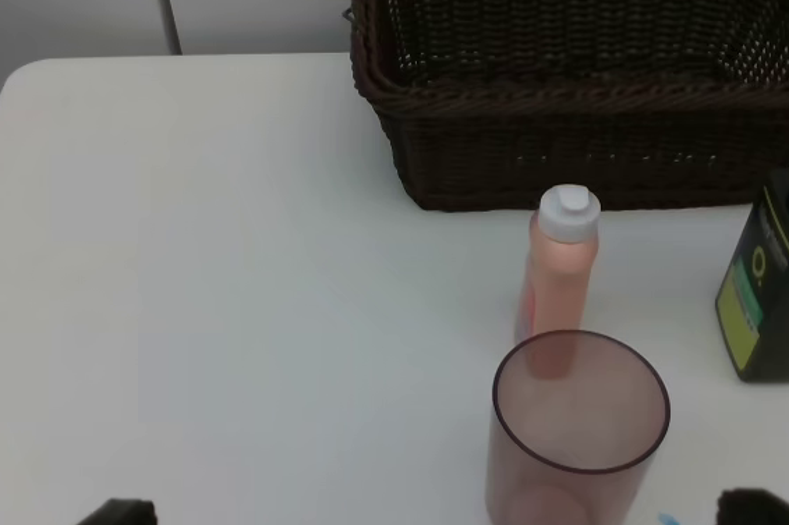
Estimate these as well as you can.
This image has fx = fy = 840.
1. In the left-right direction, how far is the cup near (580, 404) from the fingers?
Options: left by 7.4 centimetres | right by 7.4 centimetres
right by 7.4 centimetres
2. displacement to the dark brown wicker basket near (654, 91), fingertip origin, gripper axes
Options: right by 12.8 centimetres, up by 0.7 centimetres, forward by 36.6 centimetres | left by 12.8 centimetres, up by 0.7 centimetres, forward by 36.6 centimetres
right by 12.8 centimetres, up by 0.7 centimetres, forward by 36.6 centimetres
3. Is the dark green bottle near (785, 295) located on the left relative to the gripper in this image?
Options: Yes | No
No
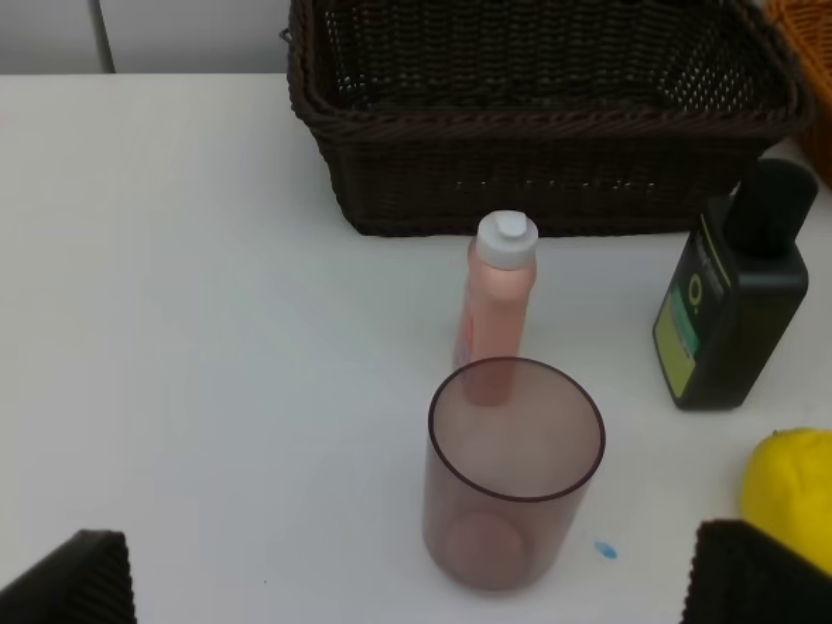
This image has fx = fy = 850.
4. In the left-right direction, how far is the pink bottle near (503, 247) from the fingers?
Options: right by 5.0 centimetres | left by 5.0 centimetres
right by 5.0 centimetres
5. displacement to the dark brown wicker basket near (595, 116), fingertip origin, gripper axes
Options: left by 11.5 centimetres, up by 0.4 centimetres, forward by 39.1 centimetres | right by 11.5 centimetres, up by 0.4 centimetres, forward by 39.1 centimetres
right by 11.5 centimetres, up by 0.4 centimetres, forward by 39.1 centimetres
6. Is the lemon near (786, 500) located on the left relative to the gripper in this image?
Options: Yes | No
No
